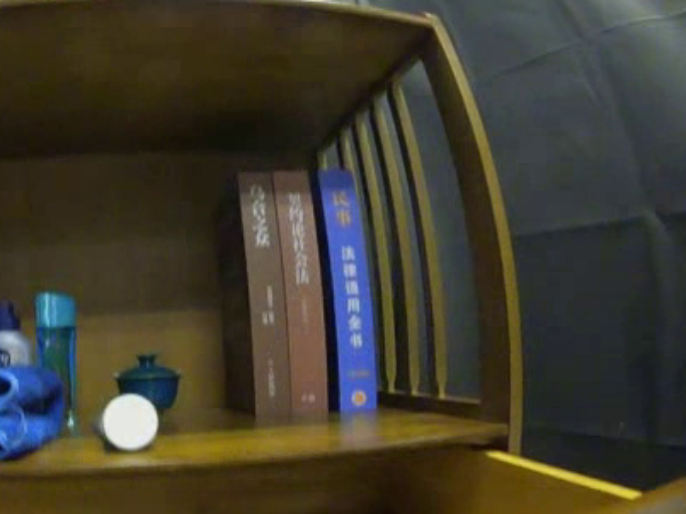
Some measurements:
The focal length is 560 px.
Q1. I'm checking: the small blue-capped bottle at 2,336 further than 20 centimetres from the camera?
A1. Yes

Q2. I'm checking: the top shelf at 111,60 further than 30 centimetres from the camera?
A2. Yes

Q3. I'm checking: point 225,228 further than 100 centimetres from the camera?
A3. No

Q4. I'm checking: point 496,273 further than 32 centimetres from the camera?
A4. Yes

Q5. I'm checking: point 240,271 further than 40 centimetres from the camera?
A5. Yes

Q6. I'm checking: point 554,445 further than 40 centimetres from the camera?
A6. Yes

